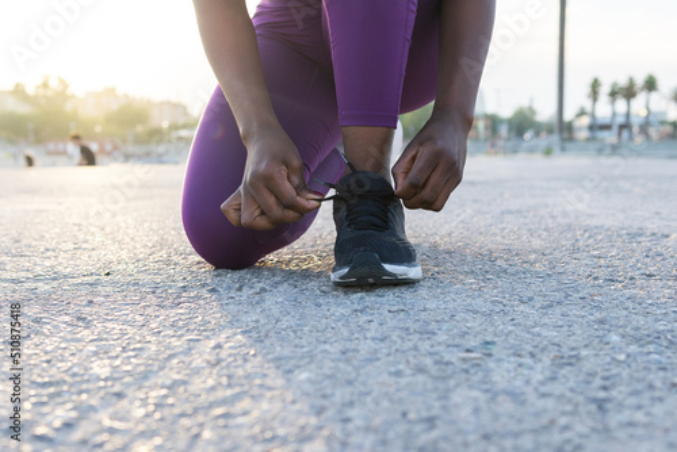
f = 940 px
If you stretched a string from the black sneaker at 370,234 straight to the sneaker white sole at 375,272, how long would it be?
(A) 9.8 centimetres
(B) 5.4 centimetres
B
